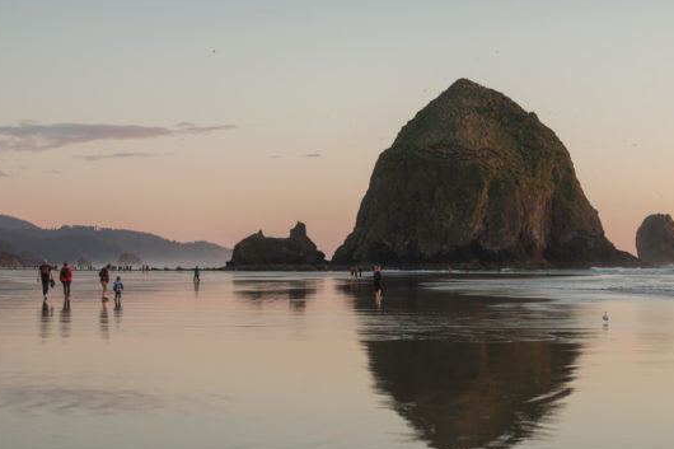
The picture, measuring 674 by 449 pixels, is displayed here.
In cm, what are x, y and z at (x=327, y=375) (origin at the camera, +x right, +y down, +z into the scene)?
(-17, 274, 1440)

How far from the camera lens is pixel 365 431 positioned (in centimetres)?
951

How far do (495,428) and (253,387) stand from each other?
476 centimetres

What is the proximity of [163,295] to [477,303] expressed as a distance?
20310mm

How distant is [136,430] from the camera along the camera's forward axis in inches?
379

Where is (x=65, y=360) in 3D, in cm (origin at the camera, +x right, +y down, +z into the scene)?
(-555, 279, 1643)

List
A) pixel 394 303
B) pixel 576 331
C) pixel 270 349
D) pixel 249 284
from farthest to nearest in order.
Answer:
1. pixel 249 284
2. pixel 394 303
3. pixel 576 331
4. pixel 270 349

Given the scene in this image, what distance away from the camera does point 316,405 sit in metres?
11.4

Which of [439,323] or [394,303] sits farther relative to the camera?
[394,303]

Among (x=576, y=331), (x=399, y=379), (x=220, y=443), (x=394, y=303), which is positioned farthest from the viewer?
(x=394, y=303)

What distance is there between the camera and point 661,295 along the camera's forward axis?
4822 centimetres

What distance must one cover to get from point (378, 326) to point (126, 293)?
105 feet

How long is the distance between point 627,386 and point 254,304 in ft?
87.5

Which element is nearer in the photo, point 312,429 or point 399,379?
point 312,429

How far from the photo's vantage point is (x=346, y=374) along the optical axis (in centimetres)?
1457

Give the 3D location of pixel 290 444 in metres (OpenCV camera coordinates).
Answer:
(-0.51, 2.44, 8.84)

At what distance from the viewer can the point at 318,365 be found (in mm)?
15809

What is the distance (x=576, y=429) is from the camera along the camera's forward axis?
9.60 m

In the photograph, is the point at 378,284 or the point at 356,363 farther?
the point at 378,284

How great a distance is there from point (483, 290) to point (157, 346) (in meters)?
40.9

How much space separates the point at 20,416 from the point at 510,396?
6.96m

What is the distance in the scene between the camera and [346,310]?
1339 inches

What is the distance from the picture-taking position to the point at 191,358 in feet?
55.8
